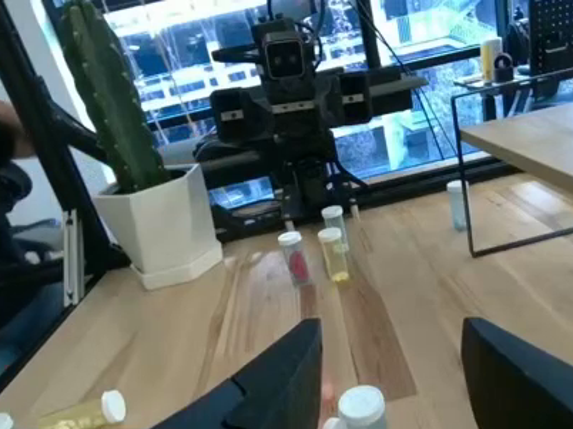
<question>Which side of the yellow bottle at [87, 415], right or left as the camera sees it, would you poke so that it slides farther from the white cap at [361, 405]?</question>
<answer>right</answer>
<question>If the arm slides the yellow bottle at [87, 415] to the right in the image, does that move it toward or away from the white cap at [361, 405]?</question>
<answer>toward</answer>
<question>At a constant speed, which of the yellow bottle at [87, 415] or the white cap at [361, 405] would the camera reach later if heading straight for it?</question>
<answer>the yellow bottle</answer>
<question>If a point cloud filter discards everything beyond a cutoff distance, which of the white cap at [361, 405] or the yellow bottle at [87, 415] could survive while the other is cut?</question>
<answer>the white cap</answer>
